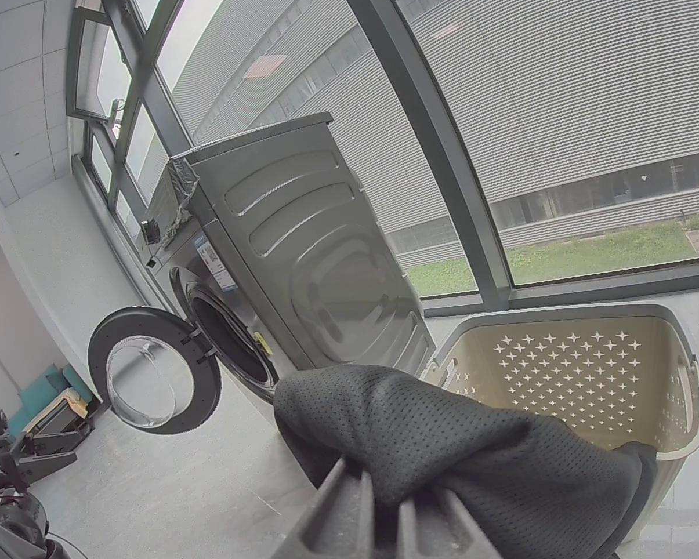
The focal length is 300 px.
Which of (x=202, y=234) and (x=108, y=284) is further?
(x=108, y=284)

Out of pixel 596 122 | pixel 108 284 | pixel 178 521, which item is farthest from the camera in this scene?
pixel 108 284

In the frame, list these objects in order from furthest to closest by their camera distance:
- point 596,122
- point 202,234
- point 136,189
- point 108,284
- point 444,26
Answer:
point 108,284
point 136,189
point 444,26
point 596,122
point 202,234

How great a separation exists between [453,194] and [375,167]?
37.5cm

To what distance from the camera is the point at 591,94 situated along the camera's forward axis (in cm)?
58.1

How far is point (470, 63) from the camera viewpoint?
0.726 meters

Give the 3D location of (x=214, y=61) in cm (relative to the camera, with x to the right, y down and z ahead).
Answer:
(-69.7, -108.4, 124.6)

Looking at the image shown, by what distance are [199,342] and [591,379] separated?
0.995 metres

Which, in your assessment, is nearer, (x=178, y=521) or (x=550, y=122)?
(x=550, y=122)

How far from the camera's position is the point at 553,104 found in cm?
65.9

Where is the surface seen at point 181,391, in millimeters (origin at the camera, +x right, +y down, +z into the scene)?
(-523, 342, 839)

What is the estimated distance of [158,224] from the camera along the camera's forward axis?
56.3 cm

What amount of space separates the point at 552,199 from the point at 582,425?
672mm

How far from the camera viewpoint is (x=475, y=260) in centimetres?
91.6

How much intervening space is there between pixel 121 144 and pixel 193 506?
117.86 inches

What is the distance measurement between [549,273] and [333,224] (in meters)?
0.808

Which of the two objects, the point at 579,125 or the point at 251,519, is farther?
the point at 251,519

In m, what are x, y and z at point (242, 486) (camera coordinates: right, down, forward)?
(-0.379, 0.706, 0.886)

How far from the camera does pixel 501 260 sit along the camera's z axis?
0.986 metres

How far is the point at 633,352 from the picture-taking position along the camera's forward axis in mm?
347

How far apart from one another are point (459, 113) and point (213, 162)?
29.51 inches

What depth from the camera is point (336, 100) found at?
3.354 ft

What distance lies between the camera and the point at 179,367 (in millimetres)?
843
